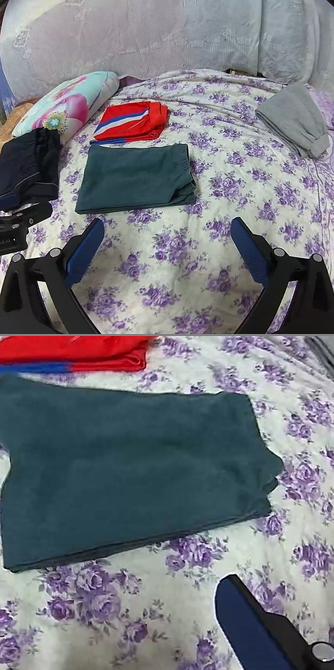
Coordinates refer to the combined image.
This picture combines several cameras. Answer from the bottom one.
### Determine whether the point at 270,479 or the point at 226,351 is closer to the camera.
the point at 270,479

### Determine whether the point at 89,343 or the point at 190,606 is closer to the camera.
the point at 190,606

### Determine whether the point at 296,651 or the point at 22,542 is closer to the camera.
the point at 296,651

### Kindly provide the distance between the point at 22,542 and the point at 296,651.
219 millimetres

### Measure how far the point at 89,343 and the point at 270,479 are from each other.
260 millimetres

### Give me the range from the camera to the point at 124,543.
278 millimetres

